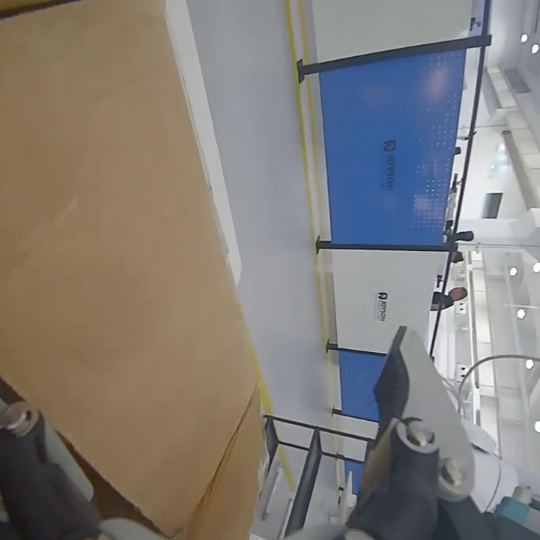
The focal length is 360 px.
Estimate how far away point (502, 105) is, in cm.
485.5
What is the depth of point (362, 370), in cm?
410.3
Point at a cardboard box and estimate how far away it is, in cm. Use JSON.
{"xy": [24, 164], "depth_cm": 8.6}
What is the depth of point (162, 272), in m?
0.146
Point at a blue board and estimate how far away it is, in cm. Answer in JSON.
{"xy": [390, 117], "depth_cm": 241.5}
